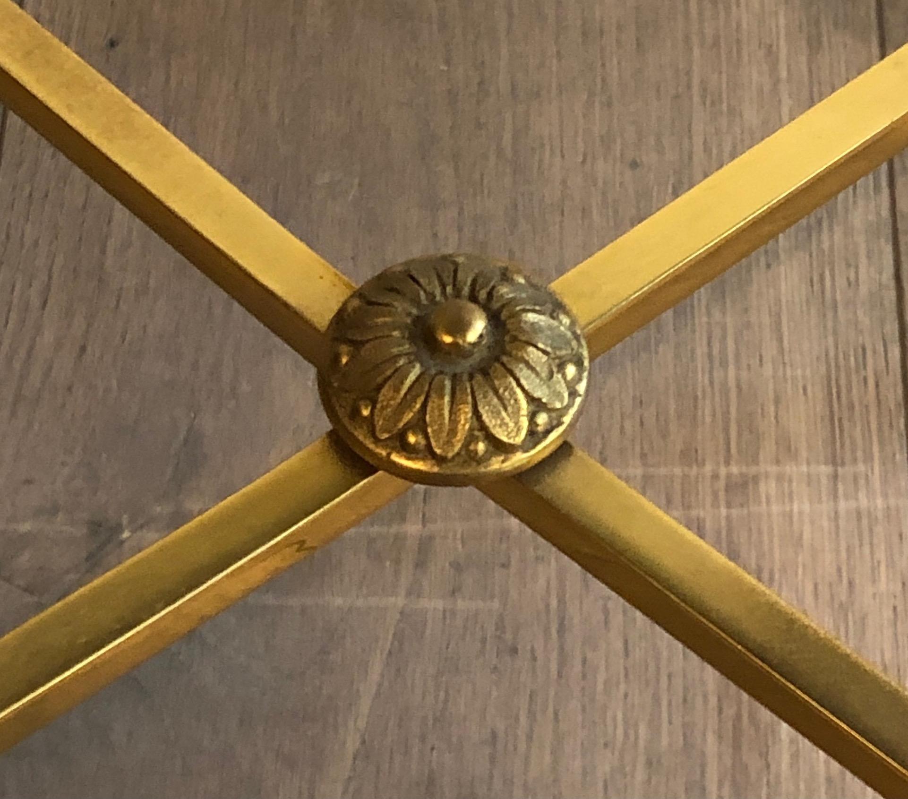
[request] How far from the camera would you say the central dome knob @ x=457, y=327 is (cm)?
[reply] 28.8
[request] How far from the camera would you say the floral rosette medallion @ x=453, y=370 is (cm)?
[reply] 29.4
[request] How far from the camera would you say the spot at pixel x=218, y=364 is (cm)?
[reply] 38.4
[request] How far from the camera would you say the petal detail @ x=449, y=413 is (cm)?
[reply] 29.3
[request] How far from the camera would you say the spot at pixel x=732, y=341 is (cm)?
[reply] 38.7
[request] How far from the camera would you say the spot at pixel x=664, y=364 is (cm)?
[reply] 38.6
